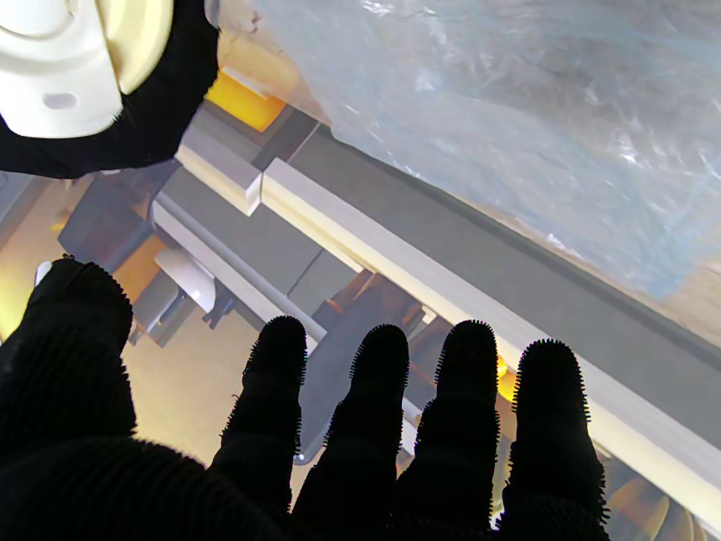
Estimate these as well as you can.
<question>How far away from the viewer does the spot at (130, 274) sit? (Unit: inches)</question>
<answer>It's roughly 25.6 inches from the lens.</answer>
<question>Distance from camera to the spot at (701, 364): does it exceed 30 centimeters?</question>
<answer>Yes.</answer>
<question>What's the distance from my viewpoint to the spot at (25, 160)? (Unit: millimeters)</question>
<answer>137 millimeters from the camera.</answer>
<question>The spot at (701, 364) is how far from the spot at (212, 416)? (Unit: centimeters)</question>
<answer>My estimate is 56.0 centimeters.</answer>
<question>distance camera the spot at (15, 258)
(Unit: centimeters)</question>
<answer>It's roughly 75.1 centimeters from the lens.</answer>
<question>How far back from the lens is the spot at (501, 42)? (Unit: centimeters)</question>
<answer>Somewhere near 21.7 centimeters.</answer>
